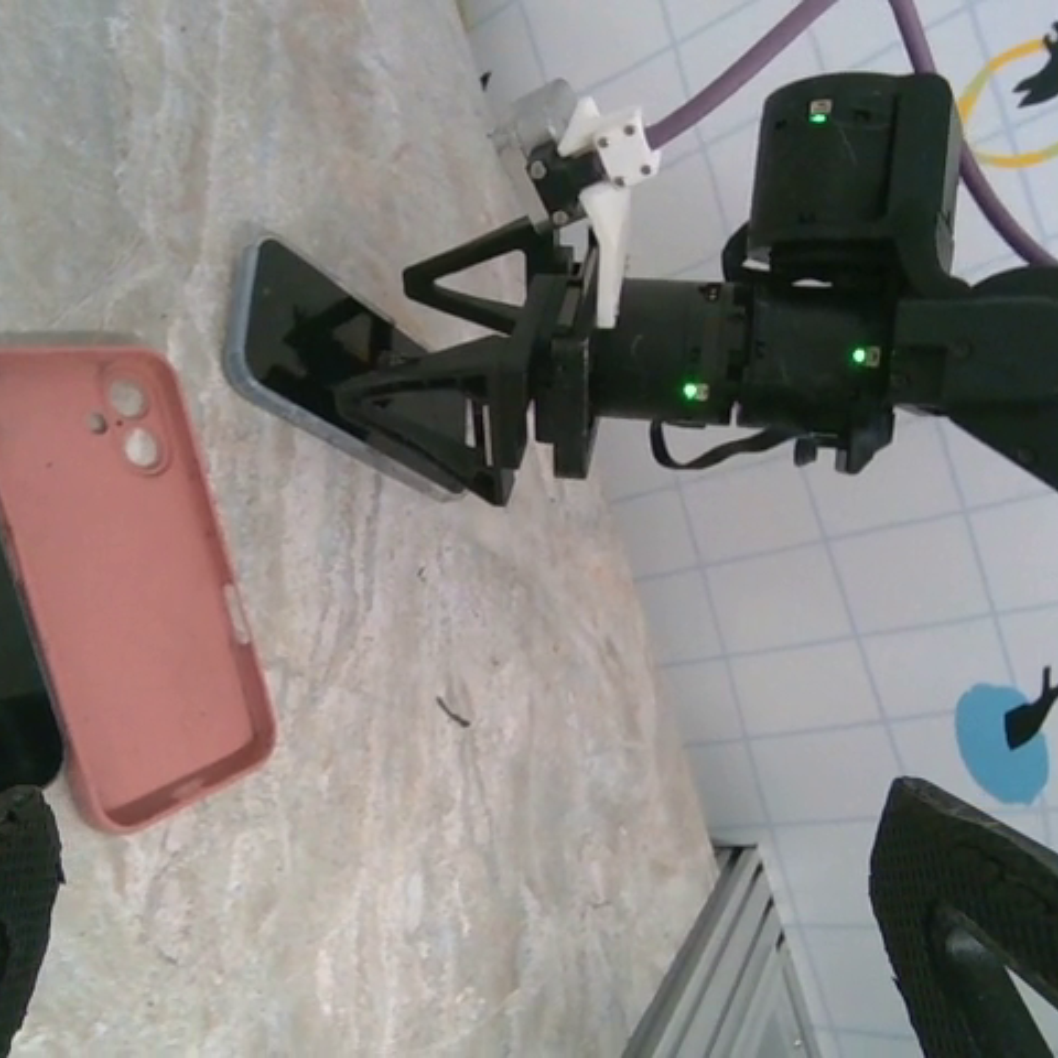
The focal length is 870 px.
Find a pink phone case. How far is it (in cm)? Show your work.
Location: (95, 483)
Opposite edges: (59, 349), (187, 803)
Span in pixels = √((187 − 59)² + (803 − 349)²) = 472 px
True span ≈ 15.1 cm
Distance = focal length × true span / span in pixels = 870 × 15.1 / 472 = 27.8 cm
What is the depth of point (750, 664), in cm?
63.9
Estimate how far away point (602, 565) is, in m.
0.567
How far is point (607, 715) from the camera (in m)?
0.523
